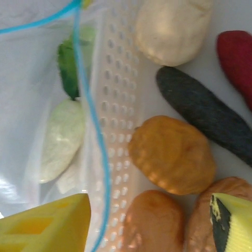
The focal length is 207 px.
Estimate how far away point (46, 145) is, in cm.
24.8
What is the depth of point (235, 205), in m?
0.08
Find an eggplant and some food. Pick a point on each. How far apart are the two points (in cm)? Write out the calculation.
Eggplant: at (212, 123), depth ≈ 18.3 cm
Food: at (173, 155), depth ≈ 17.4 cm
Difference in the image plane ≈ 4.5 cm
Depth difference = 18.3 − 17.4 = 0.9 cm
Total distance = √(difference in the image plane² + depth difference²) = √(4.5² + 0.9²) = 4.6 cm
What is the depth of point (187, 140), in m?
0.18
